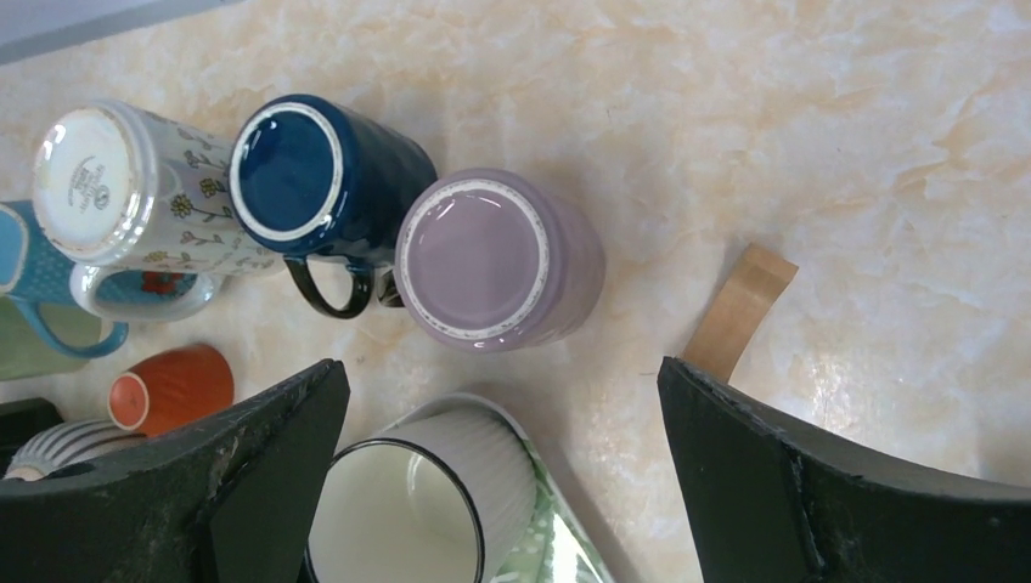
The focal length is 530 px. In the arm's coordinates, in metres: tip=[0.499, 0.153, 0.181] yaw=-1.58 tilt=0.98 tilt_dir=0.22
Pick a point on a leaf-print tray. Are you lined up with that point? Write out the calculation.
Leaf-print tray: at (556, 558)
Going straight down, the gripper lands at: (596, 350)
Error right in the picture ≈ -0.025 m
Error up in the picture ≈ -0.119 m
Picture right, in the arm's axes = (cos(yaw), sin(yaw)) = (cos(-1.58), sin(-1.58)) = (-0.009, -1.000)
Picture up, in the arm's axes = (-sin(yaw), cos(yaw)) = (1.000, -0.009)
Move = error right × picture right + error up × picture up = -0.025 × (-0.009, -1.000) + (-0.119) × (1.000, -0.009) = (-0.119, 0.026) m
New position = tip + move = (0.499, 0.153) + (-0.119, 0.026) = (0.380, 0.179) m
Distance to move = √((-0.119)² + 0.026²) = 0.122 m
Lined up (within 0.02 m)? 0.122 ≥ 0.02, so no
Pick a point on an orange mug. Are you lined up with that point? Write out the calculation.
Orange mug: at (173, 389)
Going straight down, the gripper lands at: (596, 350)
Error right in the picture ≈ -0.275 m
Error up in the picture ≈ -0.028 m
Picture right, in the arm's axes = (cos(yaw), sin(yaw)) = (cos(-1.58), sin(-1.58)) = (-0.009, -1.000)
Picture up, in the arm's axes = (-sin(yaw), cos(yaw)) = (1.000, -0.009)
Move = error right × picture right + error up × picture up = -0.275 × (-0.009, -1.000) + (-0.028) × (1.000, -0.009) = (-0.026, 0.275) m
New position = tip + move = (0.499, 0.153) + (-0.026, 0.275) = (0.473, 0.428) m
Distance to move = √((-0.026)² + 0.275²) = 0.276 m
Lined up (within 0.02 m)? 0.276 ≥ 0.02, so no
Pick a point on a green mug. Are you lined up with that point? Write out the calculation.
Green mug: at (31, 358)
Going straight down, the gripper lands at: (596, 350)
Error right in the picture ≈ -0.414 m
Error up in the picture ≈ -0.009 m
Picture right, in the arm's axes = (cos(yaw), sin(yaw)) = (cos(-1.58), sin(-1.58)) = (-0.009, -1.000)
Picture up, in the arm's axes = (-sin(yaw), cos(yaw)) = (1.000, -0.009)
Move = error right × picture right + error up × picture up = -0.414 × (-0.009, -1.000) + (-0.009) × (1.000, -0.009) = (-0.005, 0.414) m
New position = tip + move = (0.499, 0.153) + (-0.005, 0.414) = (0.494, 0.567) m
Distance to move = √((-0.005)² + 0.414²) = 0.414 m
Lined up (within 0.02 m)? 0.414 ≥ 0.02, so no
